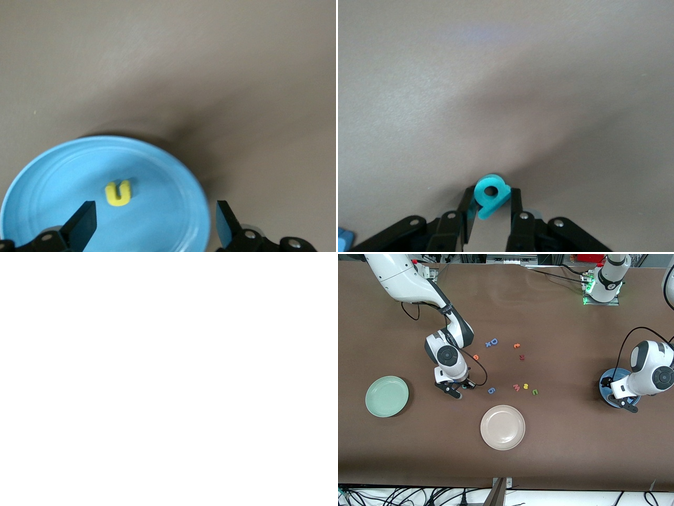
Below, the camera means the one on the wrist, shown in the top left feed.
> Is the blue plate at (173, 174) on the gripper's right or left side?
Right.
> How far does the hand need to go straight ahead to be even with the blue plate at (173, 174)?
0.035 m.
